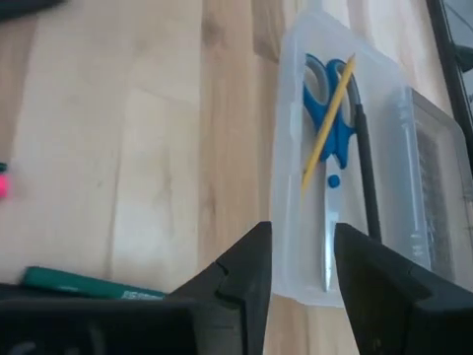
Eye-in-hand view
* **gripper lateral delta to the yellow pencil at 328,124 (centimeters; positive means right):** 3.0
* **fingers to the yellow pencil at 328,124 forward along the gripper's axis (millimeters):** 148
